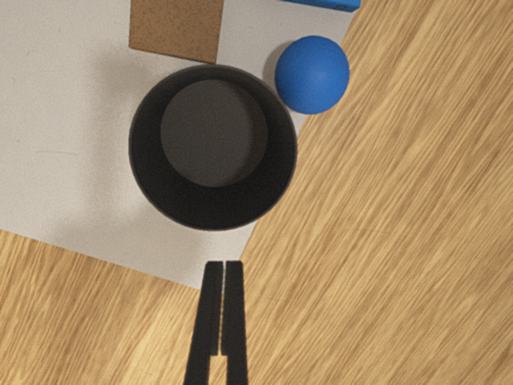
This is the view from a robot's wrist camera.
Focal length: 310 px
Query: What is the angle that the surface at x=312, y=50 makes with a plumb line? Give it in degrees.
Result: 53 degrees
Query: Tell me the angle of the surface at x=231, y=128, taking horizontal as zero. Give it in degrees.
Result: 0 degrees
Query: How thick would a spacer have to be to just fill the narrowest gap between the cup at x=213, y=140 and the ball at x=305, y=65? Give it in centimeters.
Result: 1.1cm
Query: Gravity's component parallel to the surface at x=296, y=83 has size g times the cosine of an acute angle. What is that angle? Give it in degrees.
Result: 52 degrees
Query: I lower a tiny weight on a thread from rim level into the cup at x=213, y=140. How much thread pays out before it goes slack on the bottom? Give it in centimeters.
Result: 8.1cm
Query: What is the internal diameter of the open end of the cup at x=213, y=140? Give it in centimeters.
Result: 8.4cm
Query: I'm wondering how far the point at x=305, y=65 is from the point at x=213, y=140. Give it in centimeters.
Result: 8.8cm
